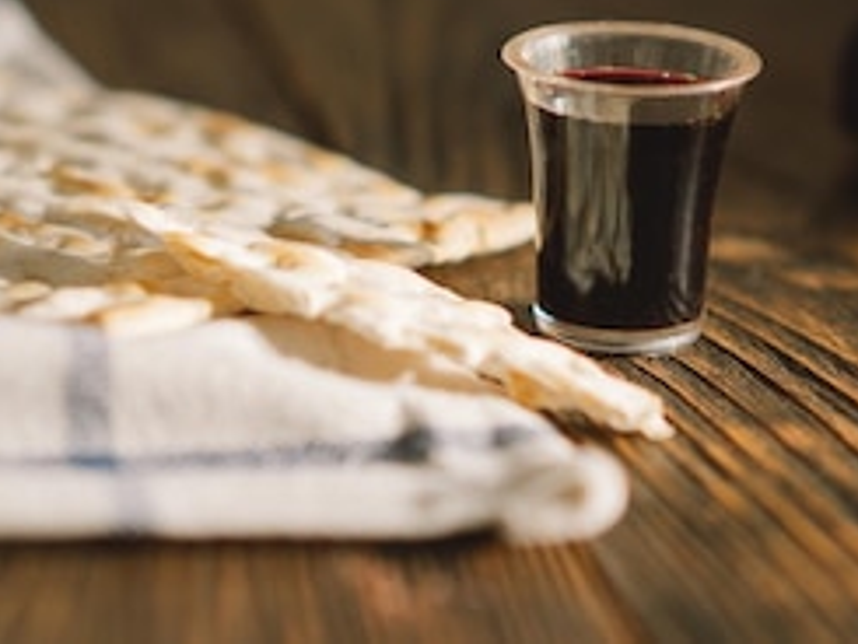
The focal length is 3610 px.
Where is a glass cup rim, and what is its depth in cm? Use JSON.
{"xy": [646, 33], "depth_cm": 45.6}
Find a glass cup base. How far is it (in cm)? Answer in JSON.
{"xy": [618, 337], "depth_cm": 44.5}
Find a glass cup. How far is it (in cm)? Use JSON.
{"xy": [625, 173], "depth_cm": 43.9}
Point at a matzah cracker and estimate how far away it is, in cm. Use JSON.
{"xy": [54, 211], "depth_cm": 46.3}
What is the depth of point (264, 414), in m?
0.400
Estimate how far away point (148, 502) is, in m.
0.391
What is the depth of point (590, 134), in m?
0.438
